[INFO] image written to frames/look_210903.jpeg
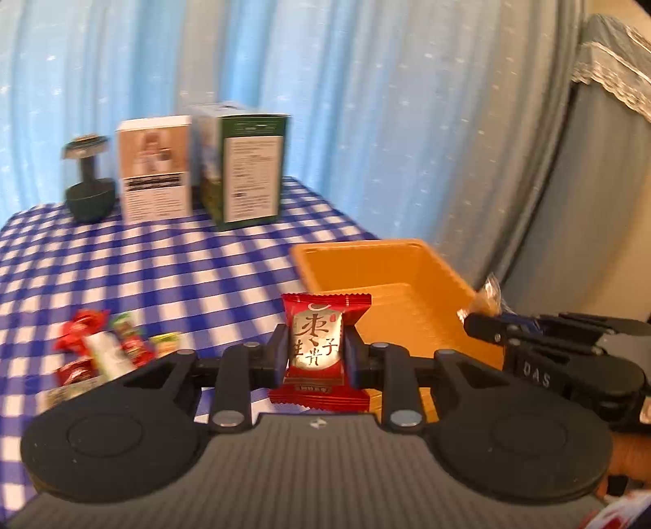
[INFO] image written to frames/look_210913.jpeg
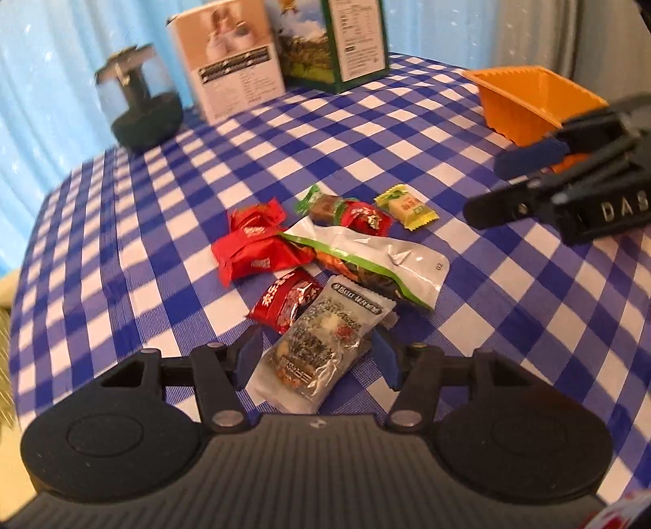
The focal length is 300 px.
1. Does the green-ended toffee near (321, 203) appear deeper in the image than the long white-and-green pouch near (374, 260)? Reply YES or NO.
YES
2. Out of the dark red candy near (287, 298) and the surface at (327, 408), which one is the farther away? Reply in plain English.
The dark red candy near (287, 298).
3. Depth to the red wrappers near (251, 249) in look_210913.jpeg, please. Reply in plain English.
20.1 centimeters.
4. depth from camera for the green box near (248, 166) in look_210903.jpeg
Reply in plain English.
Roughly 48.5 centimeters from the viewpoint.
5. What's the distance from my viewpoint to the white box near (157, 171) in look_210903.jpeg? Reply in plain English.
I'd say 47.9 centimeters.
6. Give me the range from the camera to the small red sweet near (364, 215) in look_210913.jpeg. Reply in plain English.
21.1 centimeters from the camera.
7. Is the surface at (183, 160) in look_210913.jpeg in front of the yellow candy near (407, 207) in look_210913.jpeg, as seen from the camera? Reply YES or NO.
NO
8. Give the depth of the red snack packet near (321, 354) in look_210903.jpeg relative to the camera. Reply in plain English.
Somewhere near 13.7 centimeters.
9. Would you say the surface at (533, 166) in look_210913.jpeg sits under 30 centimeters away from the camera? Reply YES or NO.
YES
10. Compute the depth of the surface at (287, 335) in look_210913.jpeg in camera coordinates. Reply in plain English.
Approximately 16.2 centimeters.
